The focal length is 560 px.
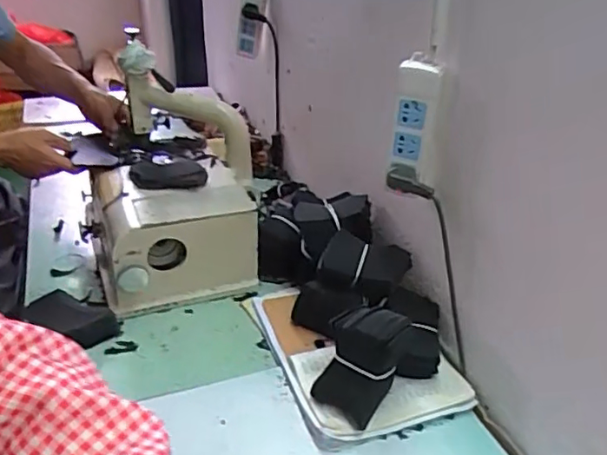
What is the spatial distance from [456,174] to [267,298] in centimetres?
36.4

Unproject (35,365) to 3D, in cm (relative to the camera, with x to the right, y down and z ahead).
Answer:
(-15.5, 8.0, 32.7)

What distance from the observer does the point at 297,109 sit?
110.0cm

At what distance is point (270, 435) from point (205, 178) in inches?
16.53

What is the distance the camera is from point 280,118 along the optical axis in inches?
49.76

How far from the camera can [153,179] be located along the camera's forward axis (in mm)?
913

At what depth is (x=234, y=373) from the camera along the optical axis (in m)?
0.761

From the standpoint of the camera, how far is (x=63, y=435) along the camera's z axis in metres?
0.315

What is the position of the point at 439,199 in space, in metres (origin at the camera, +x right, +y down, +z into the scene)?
(0.169, -0.035, 0.701)

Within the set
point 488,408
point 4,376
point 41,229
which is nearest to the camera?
point 4,376

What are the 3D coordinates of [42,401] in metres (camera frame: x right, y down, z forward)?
(-0.145, 0.097, 0.313)

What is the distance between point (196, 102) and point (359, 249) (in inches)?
14.37

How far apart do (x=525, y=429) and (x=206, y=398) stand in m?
0.385

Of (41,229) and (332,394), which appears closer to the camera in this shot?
(332,394)

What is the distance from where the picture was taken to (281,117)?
1245mm

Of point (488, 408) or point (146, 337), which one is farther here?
point (146, 337)

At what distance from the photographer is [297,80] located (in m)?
1.134

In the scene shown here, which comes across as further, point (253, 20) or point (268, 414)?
point (253, 20)

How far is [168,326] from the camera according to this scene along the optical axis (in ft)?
2.731

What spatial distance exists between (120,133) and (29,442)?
773 millimetres

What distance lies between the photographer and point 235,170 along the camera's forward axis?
3.202ft

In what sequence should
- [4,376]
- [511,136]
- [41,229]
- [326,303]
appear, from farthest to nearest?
[41,229] > [326,303] > [511,136] > [4,376]

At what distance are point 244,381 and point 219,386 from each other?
33mm
